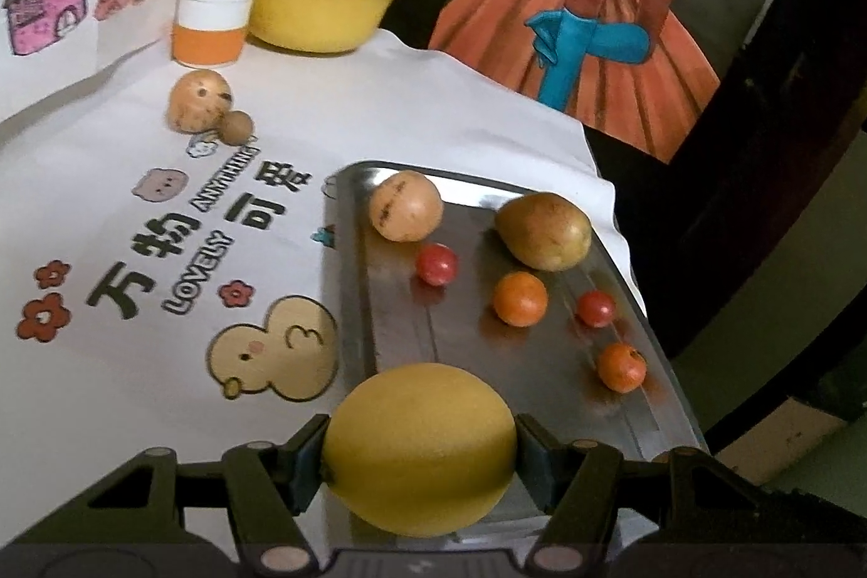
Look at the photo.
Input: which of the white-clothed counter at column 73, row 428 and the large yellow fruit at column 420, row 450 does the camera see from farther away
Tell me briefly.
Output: The white-clothed counter is more distant.
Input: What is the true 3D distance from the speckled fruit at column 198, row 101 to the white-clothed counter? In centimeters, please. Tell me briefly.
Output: About 24.8 centimeters.
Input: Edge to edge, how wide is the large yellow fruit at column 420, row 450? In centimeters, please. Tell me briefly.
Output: Around 5.4 centimeters across.
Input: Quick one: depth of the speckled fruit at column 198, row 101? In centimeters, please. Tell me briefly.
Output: About 29.1 centimeters from the camera.
